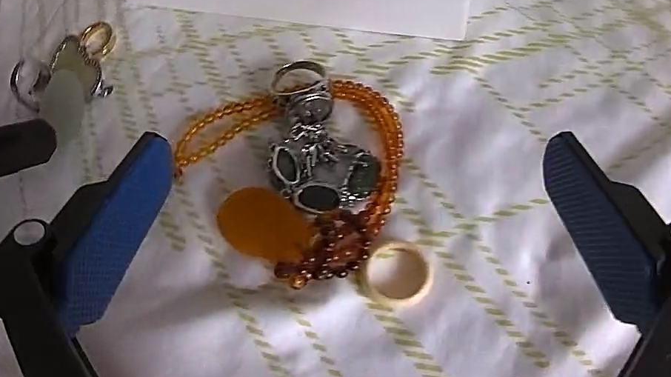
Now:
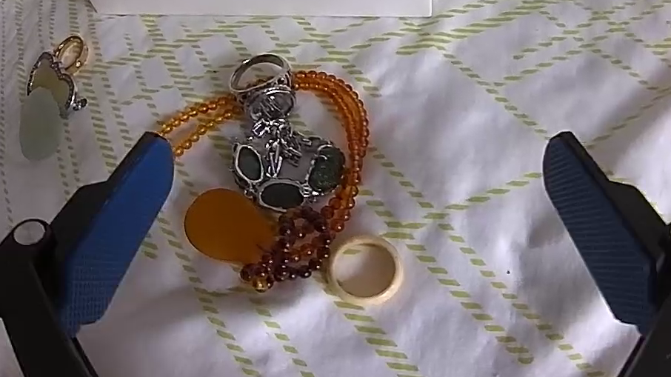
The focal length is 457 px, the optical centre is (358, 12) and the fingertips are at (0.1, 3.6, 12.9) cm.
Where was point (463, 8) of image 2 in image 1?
[493, 36]
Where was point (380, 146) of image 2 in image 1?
[414, 158]
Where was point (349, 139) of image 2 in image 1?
[386, 149]
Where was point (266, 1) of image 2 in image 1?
[304, 10]
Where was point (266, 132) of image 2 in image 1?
[303, 136]
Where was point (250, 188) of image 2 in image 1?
[287, 189]
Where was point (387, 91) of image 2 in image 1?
[422, 107]
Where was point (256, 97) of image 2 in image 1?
[297, 102]
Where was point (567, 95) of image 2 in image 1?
[586, 124]
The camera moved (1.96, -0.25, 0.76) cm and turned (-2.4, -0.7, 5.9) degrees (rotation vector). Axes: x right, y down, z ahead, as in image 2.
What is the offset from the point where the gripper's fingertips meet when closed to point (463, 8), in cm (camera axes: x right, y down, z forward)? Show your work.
Same point in image 1: (493, 36)
Lens distortion: too large to triangulate
Depth by eye ≈ 19.6 cm
Right of the camera = (x − centre x) × depth ÷ focal length = (463 − 358) × 19.6 ÷ 457 = 4.5 cm
Down from the camera = (y − centre y) × depth ÷ focal length = (8 − 12) × 19.6 ÷ 457 = -0.2 cm
Offset = (right, down, depth) − fingertips = (4.5, -0.2, 19.6) − (0.1, 3.6, 12.9) = (4.4, -3.8, 6.7) cm
Would the fingertips close on that exact spot? no
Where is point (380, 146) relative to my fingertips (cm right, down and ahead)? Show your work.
Same point in image 1: (414, 158)
Lens distortion: small
Corrected for the turn = (414, 158) rotated by (2.4, 0.7, -5.9) degrees = (433, 131)
Parallax in x = 433 − 380 = 53 px
Pixels from centre = 433 − 358 = 75 px
Depth = (focal length × move right − pixels from centre × move ahead) ÷ parallax = (457 × 1.96 − 75 × 0.76) ÷ 53 = (895.72 − 57) ÷ 53 = 838.72 ÷ 53 = 15.8 cm
Right of the camera ≈ 0.8 cm
Down from the camera ≈ 4.8 cm
Offset = (right, down, depth) − fingertips = (0.8, 4.8, 15.8) − (0.1, 3.6, 12.9) = (0.7, 1.2, 2.9) cm
Would the fingertips close on that exact spot? no
